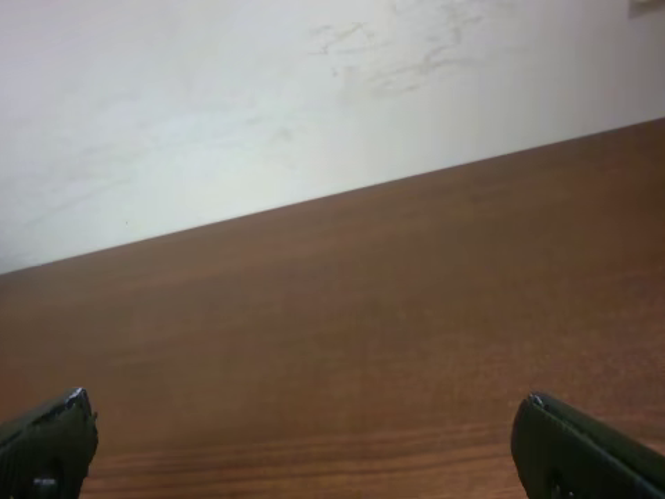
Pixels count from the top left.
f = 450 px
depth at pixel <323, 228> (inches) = 21
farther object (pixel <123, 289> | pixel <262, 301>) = pixel <123, 289>
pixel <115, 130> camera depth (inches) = 23
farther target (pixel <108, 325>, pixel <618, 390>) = pixel <108, 325>
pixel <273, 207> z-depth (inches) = 25
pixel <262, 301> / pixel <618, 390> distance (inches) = 11
